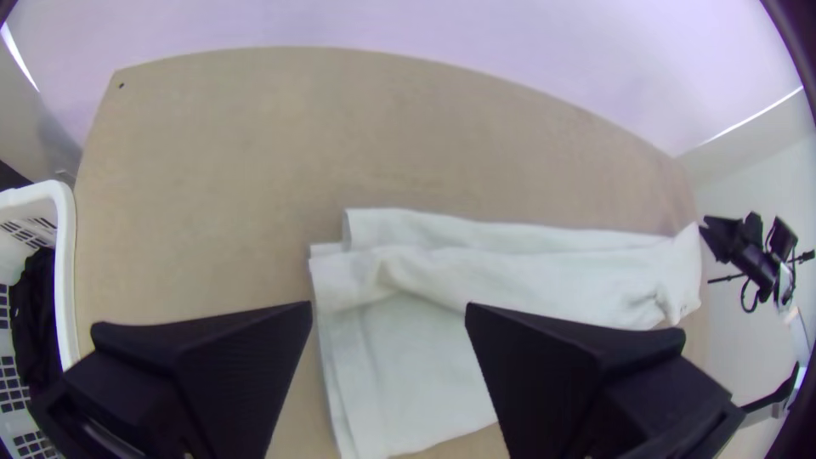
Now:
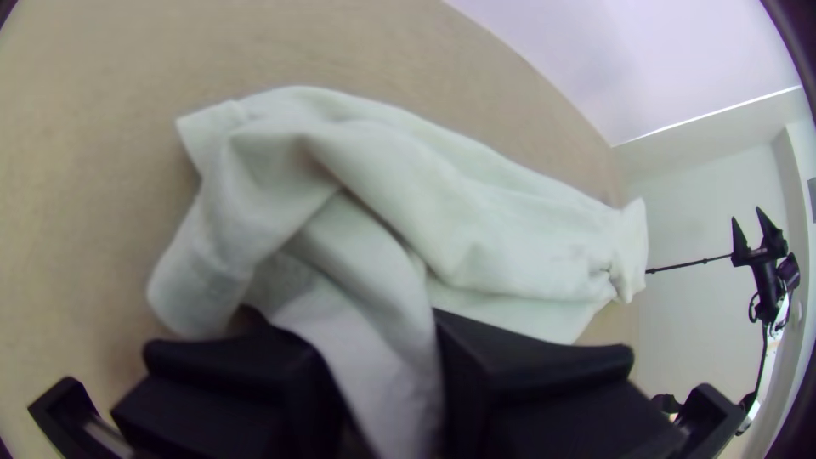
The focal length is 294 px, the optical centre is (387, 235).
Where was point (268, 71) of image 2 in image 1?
[393, 207]
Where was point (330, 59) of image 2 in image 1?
[429, 187]
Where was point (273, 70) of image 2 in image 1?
[395, 206]
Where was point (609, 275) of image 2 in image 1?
[655, 301]
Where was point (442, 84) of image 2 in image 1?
[507, 180]
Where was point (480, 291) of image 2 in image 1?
hidden
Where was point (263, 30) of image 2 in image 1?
[382, 171]
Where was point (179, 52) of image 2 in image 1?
[333, 198]
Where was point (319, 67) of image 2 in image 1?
[423, 196]
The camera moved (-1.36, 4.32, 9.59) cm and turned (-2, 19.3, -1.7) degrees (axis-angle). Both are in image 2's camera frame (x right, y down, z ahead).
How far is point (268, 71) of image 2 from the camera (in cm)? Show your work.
Same point in image 1: (393, 207)
Lens distortion: too large to triangulate
Depth by eye ~ 10.8 cm
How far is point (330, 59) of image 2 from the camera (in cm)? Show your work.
Same point in image 1: (429, 187)
Lens distortion: too large to triangulate
Depth by eye ~ 12.7 cm
